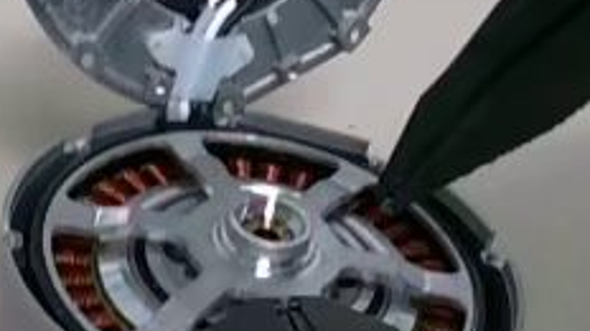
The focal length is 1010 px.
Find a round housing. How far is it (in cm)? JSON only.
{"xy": [146, 222], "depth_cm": 18.2}
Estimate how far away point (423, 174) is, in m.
0.17
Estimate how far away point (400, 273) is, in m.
0.18
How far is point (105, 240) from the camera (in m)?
0.18
